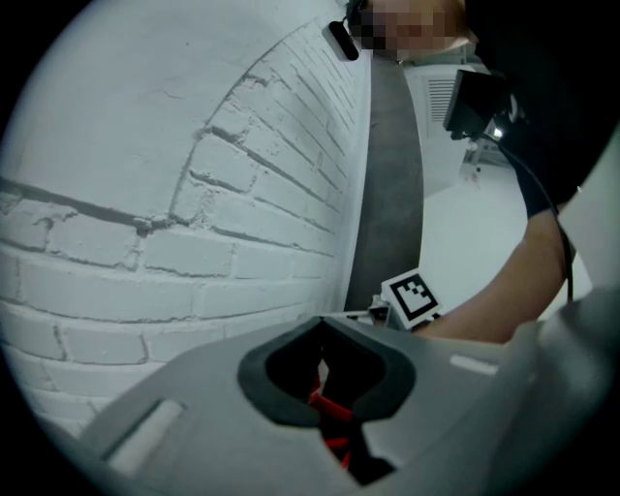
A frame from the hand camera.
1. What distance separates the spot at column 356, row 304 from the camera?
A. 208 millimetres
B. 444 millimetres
B. 444 millimetres
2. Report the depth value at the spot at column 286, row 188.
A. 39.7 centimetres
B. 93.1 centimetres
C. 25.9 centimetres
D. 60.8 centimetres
C. 25.9 centimetres
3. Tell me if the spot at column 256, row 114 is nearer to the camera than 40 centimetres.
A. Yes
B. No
A. Yes
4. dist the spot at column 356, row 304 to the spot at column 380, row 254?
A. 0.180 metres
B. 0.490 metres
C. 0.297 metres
A. 0.180 metres
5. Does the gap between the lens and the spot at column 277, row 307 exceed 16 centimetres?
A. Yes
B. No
A. Yes
